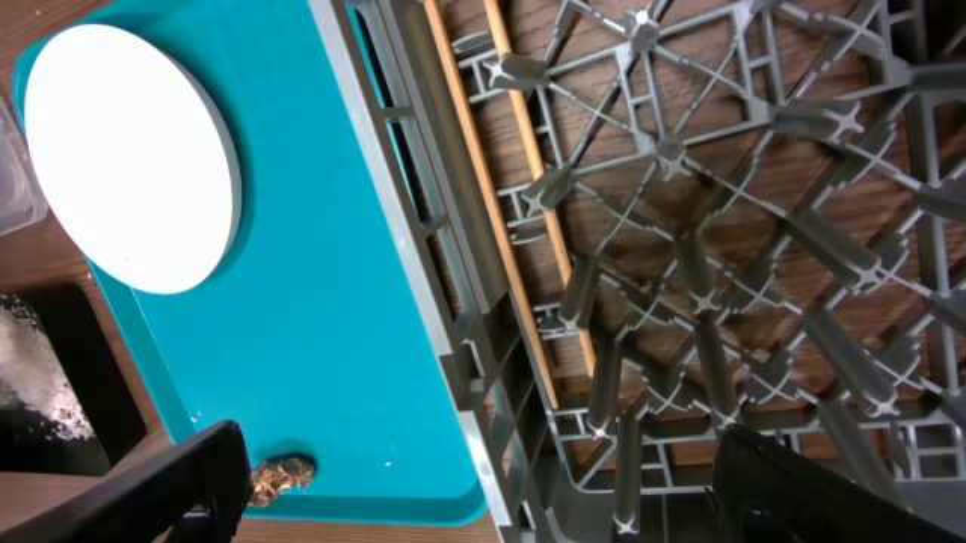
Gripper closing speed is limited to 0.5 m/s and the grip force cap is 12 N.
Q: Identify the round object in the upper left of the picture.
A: It is a white, round, plate-like disc.
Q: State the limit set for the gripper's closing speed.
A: 0.5 m/s
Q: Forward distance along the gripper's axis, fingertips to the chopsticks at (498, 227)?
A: 18.9 cm
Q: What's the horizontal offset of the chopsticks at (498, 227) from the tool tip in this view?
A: Right 1.0 cm
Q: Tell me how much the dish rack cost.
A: The photo doesn't show what it cost, so I can't tell.
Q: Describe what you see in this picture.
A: A gray plastic dish rack holding two thin wooden sticks stands on a wood-look surface beside a teal tray with a white round disc and a small crinkled brownish item on it, with a black container of whitish material at the left and dark gripper fingers at the bottom.
